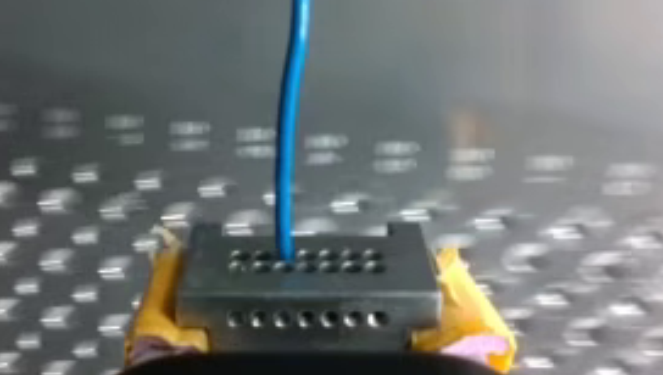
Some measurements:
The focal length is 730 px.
What's the distance to the spot at (x=520, y=234) from the camera position? A rough figure will do. Say it as you would aloud.

twenty-one centimetres

distance camera the spot at (x=432, y=198)
A rough figure will do. Say it as you would aloud.

twenty-one centimetres

dist the spot at (x=201, y=20) to the spot at (x=432, y=198)? A rough figure will do. Say it as you would aloud.

eight centimetres

